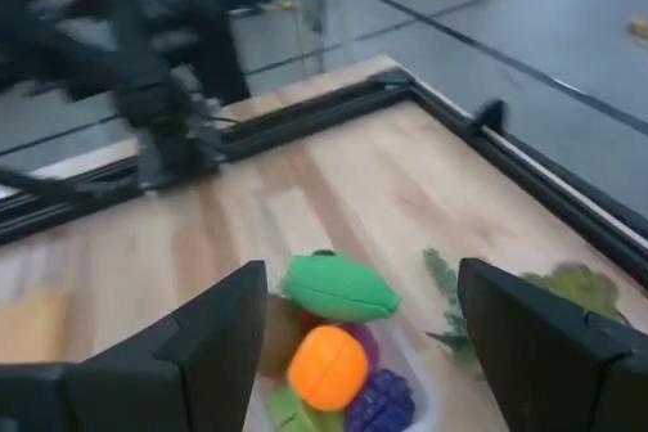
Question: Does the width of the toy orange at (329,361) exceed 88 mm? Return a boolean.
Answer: false

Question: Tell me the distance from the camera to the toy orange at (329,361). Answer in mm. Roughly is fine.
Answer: 269

